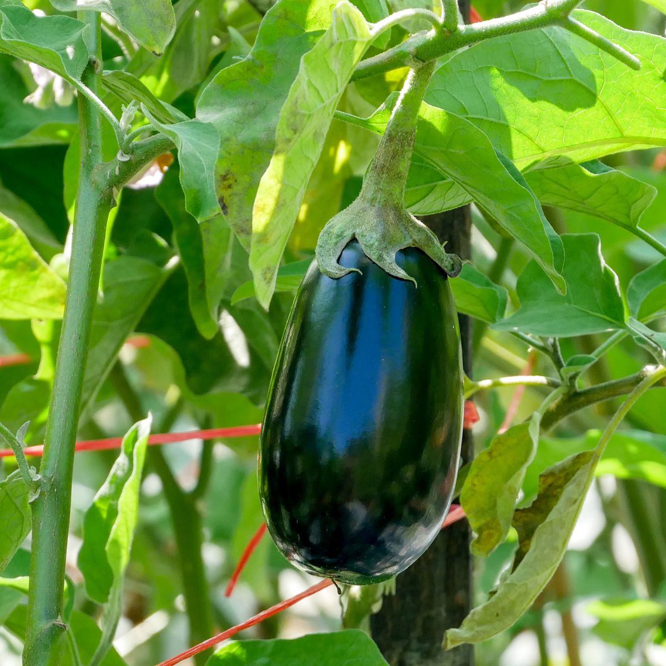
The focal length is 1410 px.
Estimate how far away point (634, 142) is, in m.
0.730
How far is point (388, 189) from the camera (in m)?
0.630
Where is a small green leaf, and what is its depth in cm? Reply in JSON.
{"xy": [532, 550], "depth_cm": 75.5}
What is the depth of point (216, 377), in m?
1.027
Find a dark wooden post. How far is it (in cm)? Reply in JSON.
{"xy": [449, 550], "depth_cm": 85.7}
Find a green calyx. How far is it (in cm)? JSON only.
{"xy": [386, 200], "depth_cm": 63.4}
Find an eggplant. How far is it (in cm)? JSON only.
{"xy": [362, 419], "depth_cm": 61.8}
